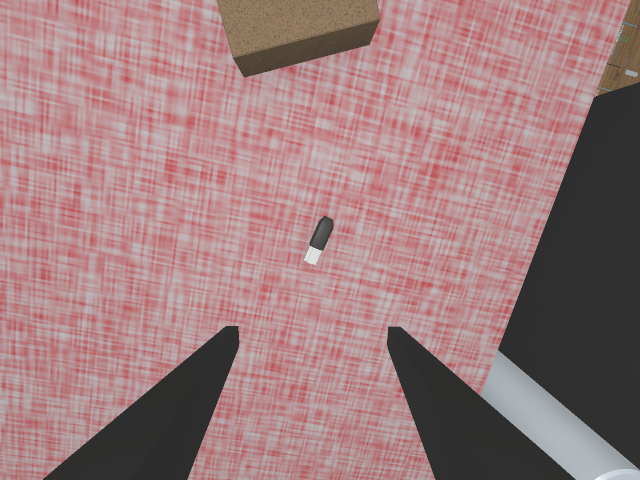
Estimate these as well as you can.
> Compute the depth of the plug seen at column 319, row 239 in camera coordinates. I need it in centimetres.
23.1 cm
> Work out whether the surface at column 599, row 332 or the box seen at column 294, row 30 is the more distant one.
the surface at column 599, row 332
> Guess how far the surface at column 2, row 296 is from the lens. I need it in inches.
9.5 in
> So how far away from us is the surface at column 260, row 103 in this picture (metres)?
0.219 m
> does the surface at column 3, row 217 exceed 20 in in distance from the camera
no
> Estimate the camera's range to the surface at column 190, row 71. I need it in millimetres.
213 mm
